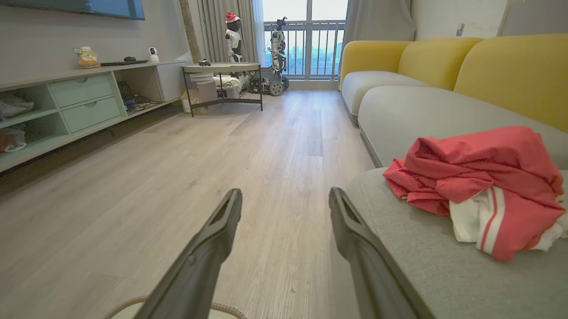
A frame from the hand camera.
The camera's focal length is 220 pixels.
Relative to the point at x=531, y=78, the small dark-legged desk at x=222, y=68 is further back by 122 cm.
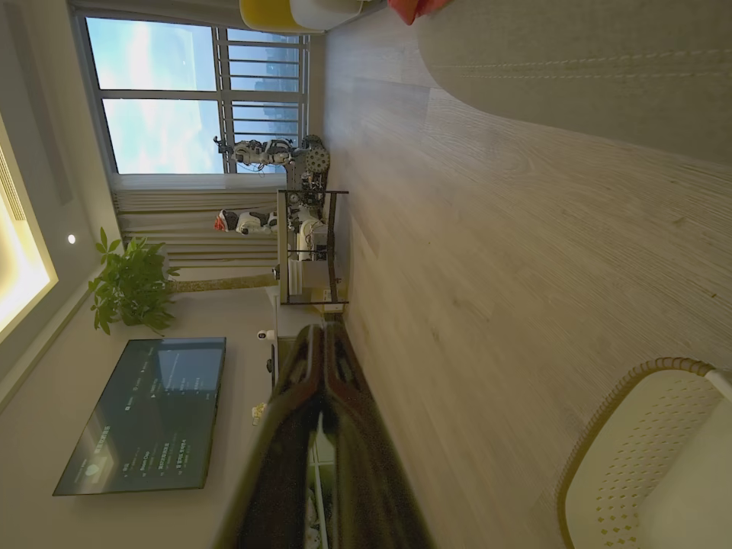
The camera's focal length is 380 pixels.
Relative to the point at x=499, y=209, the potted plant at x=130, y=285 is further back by 234 cm.
